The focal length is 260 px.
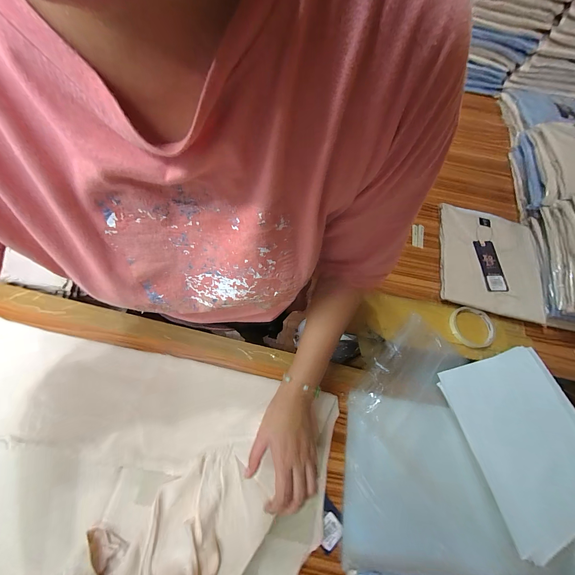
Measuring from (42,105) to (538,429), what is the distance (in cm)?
68.7

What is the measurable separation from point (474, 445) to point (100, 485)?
0.570m

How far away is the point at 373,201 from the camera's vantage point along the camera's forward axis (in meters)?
0.215

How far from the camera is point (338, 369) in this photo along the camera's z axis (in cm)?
46.7

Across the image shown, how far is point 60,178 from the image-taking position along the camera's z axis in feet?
0.525

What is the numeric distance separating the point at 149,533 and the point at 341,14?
0.505 metres

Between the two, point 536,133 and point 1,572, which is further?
point 536,133

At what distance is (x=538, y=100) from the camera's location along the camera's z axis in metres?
0.753

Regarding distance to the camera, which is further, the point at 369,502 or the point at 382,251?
the point at 369,502

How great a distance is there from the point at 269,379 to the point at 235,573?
22.9 cm

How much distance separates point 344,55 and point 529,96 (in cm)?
102.7

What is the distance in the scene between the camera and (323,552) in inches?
14.39

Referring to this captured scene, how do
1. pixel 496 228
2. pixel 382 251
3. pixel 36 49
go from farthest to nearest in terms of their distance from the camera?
pixel 496 228
pixel 382 251
pixel 36 49

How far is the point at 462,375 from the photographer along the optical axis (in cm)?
46.0

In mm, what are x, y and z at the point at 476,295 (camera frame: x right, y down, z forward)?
(379, 17, 518)

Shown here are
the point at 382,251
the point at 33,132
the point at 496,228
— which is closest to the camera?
the point at 33,132

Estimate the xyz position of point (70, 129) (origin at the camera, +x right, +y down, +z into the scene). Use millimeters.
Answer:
(-115, -83, 136)

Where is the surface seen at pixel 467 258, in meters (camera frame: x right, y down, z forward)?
(0.390, -0.062, 0.560)

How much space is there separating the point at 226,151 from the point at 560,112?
1077 mm

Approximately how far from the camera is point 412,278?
55.9cm

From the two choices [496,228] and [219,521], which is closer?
[219,521]

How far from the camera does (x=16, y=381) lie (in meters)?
0.403

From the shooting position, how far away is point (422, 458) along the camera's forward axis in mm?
413
